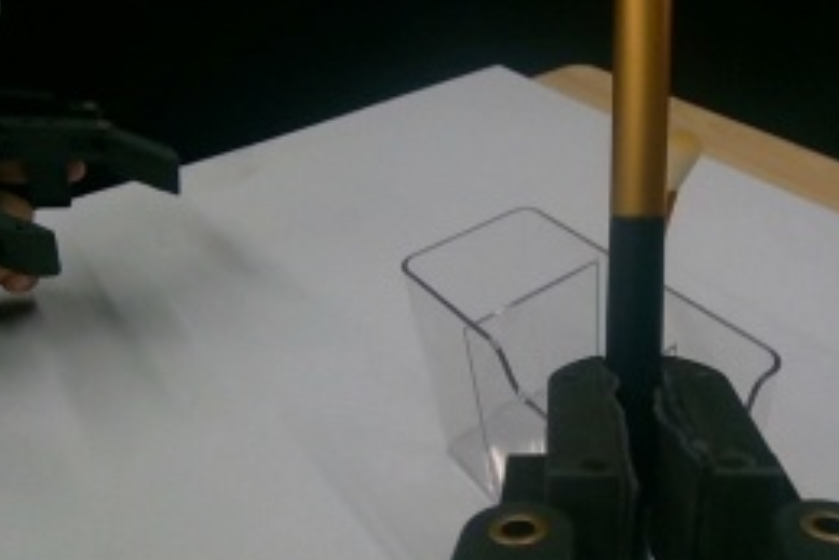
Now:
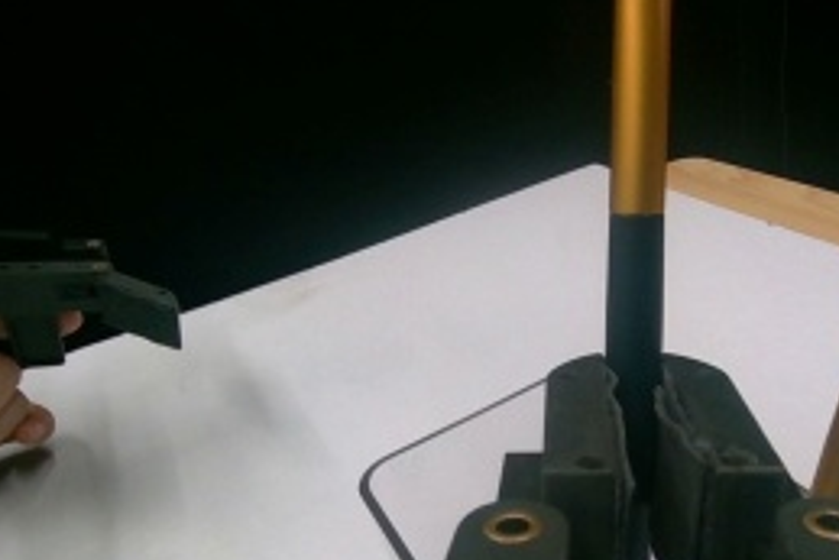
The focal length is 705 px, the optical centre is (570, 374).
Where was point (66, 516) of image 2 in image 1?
[86, 338]
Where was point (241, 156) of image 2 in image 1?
[145, 27]
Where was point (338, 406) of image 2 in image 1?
[301, 260]
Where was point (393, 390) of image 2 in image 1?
[345, 248]
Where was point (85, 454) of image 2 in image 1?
[83, 294]
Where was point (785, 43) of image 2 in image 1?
out of view
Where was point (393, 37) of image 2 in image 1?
out of view
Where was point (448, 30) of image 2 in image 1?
out of view
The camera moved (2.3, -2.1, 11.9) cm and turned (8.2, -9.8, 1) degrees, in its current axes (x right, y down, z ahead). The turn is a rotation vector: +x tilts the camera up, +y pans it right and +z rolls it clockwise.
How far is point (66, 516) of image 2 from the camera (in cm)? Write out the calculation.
Same point in image 1: (86, 338)
Lens distortion: small
With the camera's turn undone = (86, 338) rotated by (-8.2, 9.8, -1) degrees = (245, 445)
Shift in x = 245 - 66 = 179 px
Pixels from centre = 245 - 570 = -325 px
Depth = (focal length * move right - pixels from centre * move ahead) / shift = (705 * 2.3 - (-325) * 11.9) / 179 = (1621.5 - (-3867.5)) / 179 = 5489 / 179 = 30.7 cm
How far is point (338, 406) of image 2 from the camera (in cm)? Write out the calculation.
Same point in image 1: (301, 260)
Lens distortion: small
With the camera's turn undone = (301, 260) rotated by (-8.2, 9.8, -1) degrees = (433, 368)
Shift in x = 433 - 338 = 95 px
Pixels from centre = 433 - 570 = -137 px
Depth = (focal length * move right - pixels from centre * move ahead) / shift = (705 * 2.3 - (-137) * 11.9) / 95 = (1621.5 - (-1630.3)) / 95 = 3251.8 / 95 = 34.2 cm
